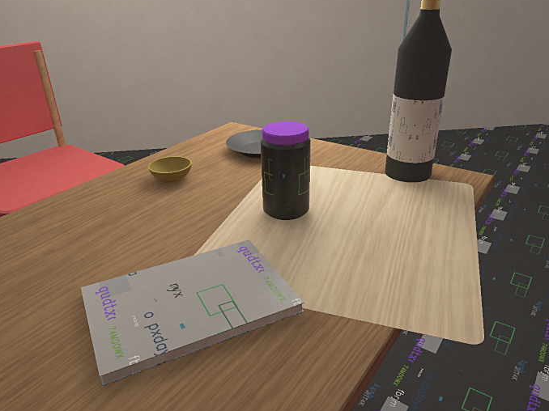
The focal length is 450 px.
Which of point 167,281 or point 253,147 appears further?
point 253,147

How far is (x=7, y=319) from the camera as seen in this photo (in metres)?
0.534

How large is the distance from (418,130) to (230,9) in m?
2.228

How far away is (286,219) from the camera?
73.1cm

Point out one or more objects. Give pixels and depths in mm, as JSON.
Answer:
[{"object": "book", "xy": [183, 308], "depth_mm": 525}, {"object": "bowl", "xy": [170, 167], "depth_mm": 914}, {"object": "jar", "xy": [286, 170], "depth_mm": 686}, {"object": "bottle", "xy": [418, 96], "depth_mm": 776}]

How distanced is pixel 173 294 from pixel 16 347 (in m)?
0.180

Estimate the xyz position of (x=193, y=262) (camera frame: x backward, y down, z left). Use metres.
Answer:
(-0.608, 0.078, 0.111)

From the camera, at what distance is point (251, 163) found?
0.949 meters

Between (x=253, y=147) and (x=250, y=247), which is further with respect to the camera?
(x=253, y=147)

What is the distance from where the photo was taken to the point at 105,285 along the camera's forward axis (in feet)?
1.861

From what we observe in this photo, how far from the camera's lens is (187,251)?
659mm

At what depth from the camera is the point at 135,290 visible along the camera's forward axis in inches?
21.94

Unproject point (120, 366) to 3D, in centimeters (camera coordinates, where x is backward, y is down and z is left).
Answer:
(-44.8, 16.4, 15.6)

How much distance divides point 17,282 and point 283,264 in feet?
1.186

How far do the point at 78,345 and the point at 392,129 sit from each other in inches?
24.75

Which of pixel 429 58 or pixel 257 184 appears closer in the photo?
pixel 429 58

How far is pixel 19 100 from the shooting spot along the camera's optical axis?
1.615 m

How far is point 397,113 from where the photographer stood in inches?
32.01
